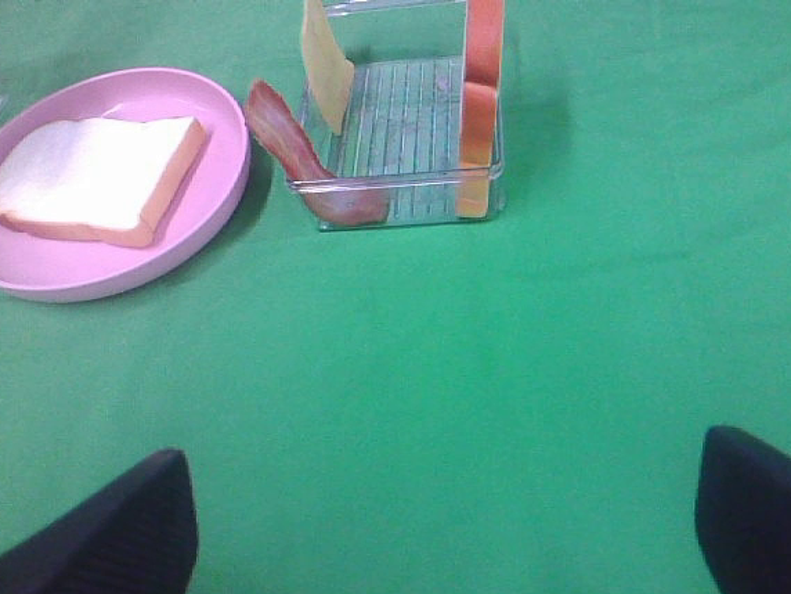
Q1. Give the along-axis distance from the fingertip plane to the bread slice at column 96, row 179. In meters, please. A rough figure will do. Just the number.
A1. 0.35

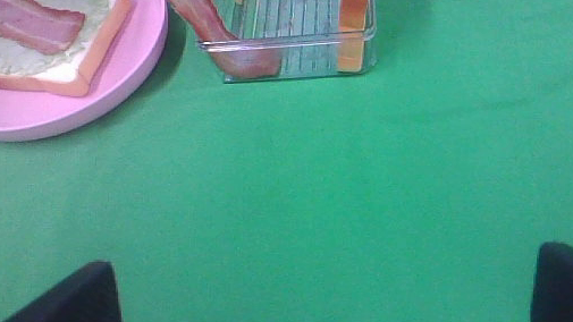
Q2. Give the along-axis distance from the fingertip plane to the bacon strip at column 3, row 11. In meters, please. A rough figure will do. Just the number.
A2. 0.34

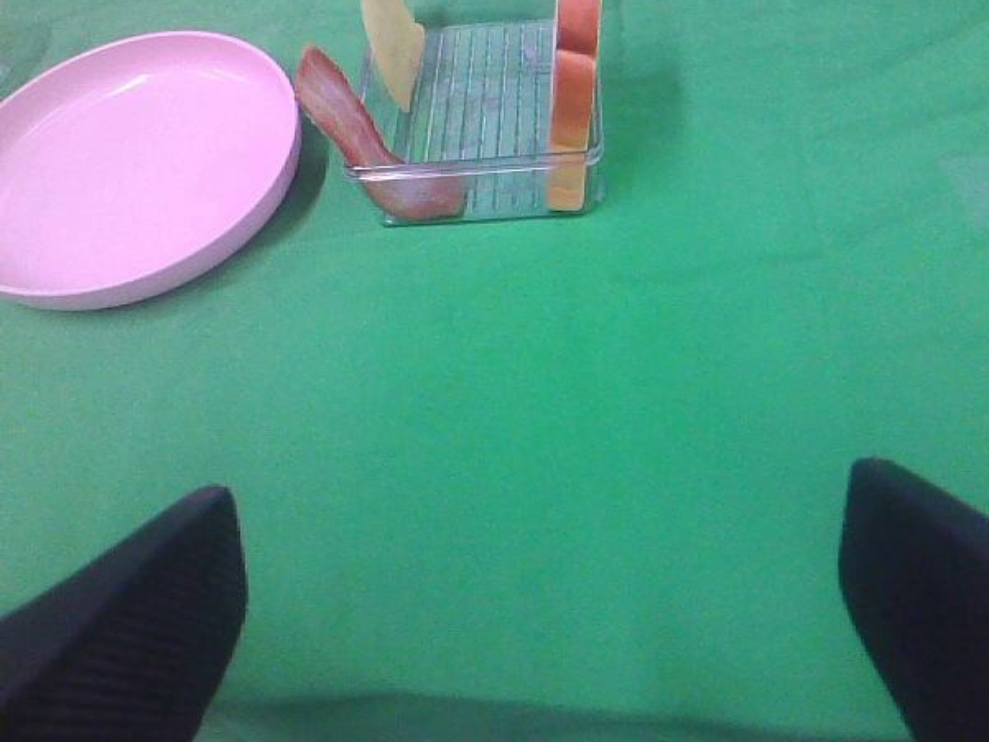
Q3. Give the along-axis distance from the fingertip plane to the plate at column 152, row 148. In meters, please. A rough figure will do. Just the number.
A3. 0.39

